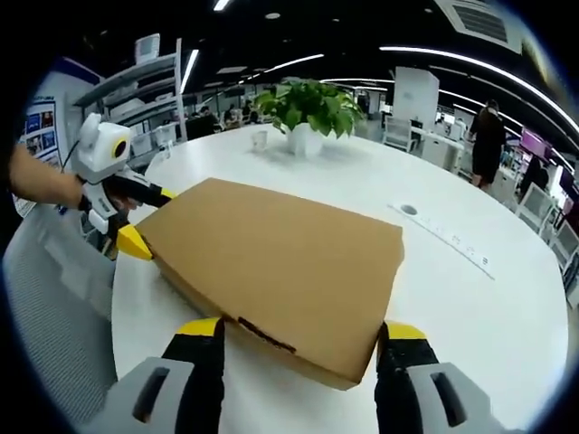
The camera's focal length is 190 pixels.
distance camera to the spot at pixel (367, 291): 11 cm
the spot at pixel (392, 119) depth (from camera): 246 cm
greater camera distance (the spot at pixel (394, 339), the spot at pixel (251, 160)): The spot at pixel (251, 160)
